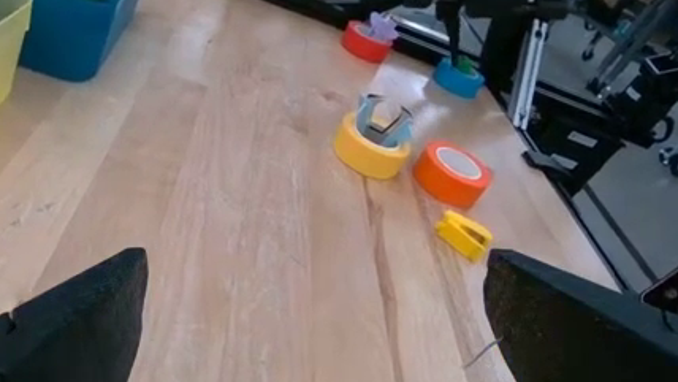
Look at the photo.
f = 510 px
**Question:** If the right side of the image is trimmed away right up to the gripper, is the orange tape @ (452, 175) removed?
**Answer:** Yes.

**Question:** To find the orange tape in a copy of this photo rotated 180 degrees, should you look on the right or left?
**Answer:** Left.

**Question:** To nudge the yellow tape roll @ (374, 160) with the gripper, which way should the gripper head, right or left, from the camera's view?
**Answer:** Right.

